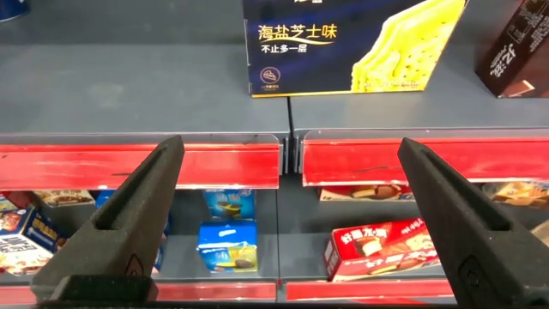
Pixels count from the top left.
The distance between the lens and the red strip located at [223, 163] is 22.7 cm.
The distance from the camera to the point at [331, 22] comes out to 20.4 cm.
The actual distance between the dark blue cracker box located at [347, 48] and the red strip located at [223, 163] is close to 13.4 cm.
